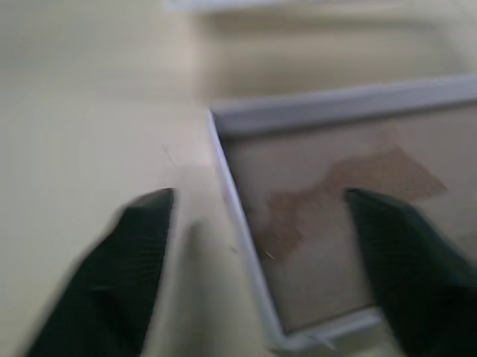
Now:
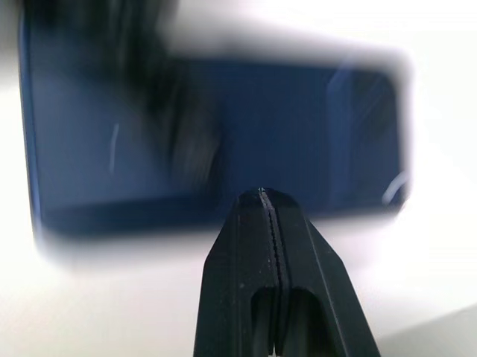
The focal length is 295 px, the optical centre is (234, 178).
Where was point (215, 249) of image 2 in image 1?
on the gripper
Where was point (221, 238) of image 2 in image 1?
on the gripper
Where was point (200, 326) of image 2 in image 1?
on the gripper
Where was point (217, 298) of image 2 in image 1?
on the gripper
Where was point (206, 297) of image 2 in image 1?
on the gripper
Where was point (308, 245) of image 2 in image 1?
on the gripper
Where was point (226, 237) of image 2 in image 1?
on the gripper
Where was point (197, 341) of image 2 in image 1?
on the gripper
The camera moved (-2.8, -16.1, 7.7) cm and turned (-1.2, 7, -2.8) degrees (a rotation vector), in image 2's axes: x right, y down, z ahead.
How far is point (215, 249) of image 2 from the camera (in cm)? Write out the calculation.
Match in image 1: it moves with the camera, so can't triangulate
Depth ≈ 6.5 cm
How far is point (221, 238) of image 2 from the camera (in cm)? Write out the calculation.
Match in image 1: it moves with the camera, so can't triangulate
Depth ≈ 6.7 cm
